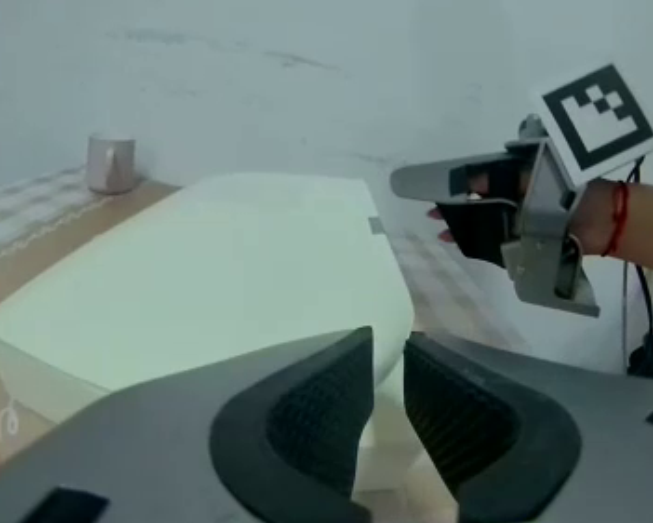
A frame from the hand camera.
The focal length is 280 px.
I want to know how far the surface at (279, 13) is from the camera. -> 39.2 centimeters
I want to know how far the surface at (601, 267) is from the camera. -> 66.5 centimeters
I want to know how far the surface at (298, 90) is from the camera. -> 45.7 centimeters
